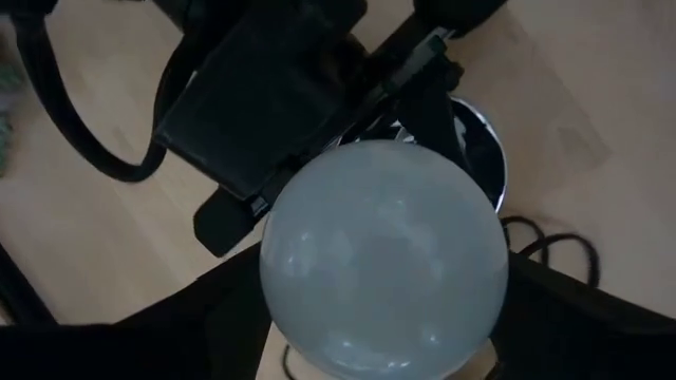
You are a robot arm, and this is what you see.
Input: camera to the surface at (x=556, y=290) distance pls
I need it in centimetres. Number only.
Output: 6.9
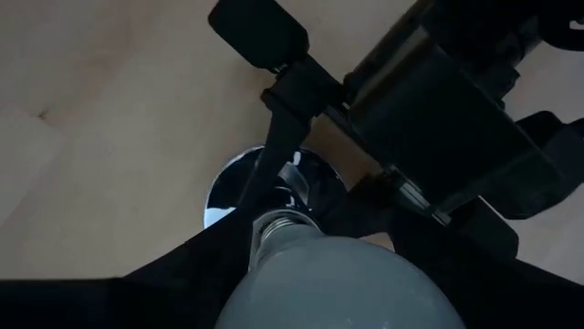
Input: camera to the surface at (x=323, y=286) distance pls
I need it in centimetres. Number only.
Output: 6.0
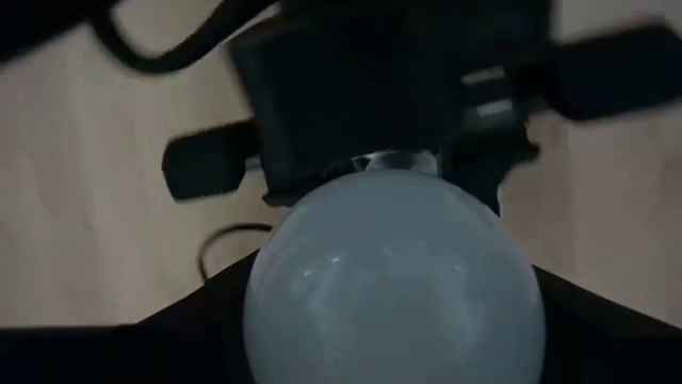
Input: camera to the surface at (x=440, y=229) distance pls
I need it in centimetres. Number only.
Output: 6.7
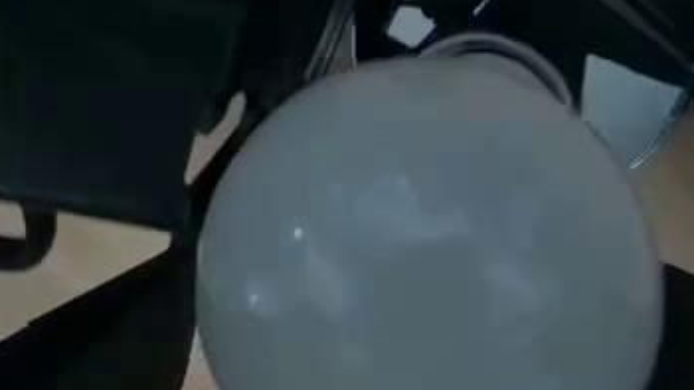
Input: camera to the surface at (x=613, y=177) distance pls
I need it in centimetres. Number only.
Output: 7.6
